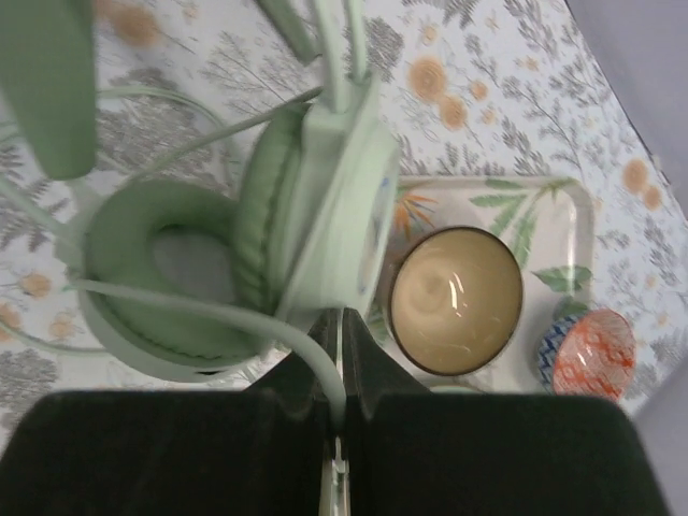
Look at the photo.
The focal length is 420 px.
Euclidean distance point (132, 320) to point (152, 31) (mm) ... 263
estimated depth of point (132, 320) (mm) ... 170
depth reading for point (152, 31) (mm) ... 324
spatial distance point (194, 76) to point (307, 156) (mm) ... 251
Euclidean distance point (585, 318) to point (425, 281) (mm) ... 169
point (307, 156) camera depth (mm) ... 142
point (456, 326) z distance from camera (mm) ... 409
